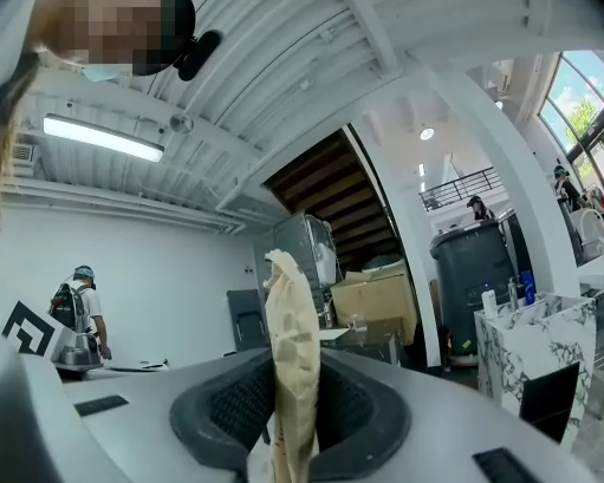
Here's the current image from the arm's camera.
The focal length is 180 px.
Depth of the point at column 180, row 300 from the viewer in m?
about 2.16m

Not the pixel distance, the real one: how far is the point at column 218, row 232 from the point at column 180, row 300 in m?
about 1.39m

camera to the point at column 208, row 190 longer than camera to the point at column 409, row 221?
yes

In this picture, how far from the camera is the point at column 302, row 345 in m?
about 0.06m

I want the one farther from the camera, the point at column 326, row 188 or the point at column 218, row 232.
the point at column 218, row 232

How far is the point at column 203, row 351 from where the picture was taken in m?
about 2.10m

In three-dimensional space, how far apart are the point at column 208, row 190 and the point at column 409, row 221 in m?
about 2.71m

